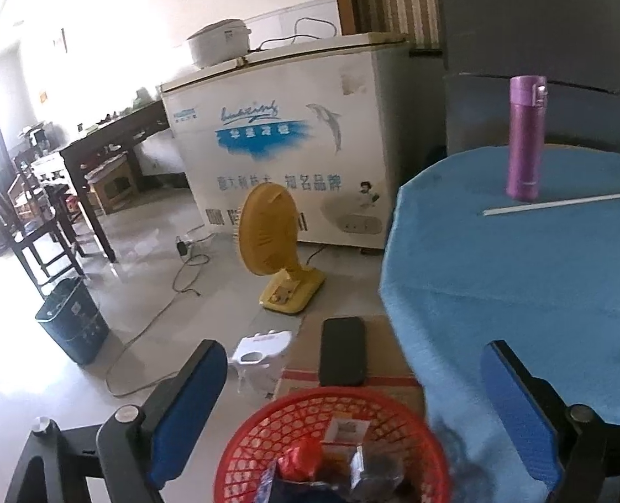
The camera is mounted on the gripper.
the dark bin at <73, 327> depth (from camera)	1124 mm
nearest to cam (the white power strip at <261, 356>|the black phone at <343, 356>)	the black phone
the thin white stick at <579, 201> or the white chest freezer at <285, 154> farther away	the white chest freezer
the round blue-clothed table at <572, 286> depth value	318 mm
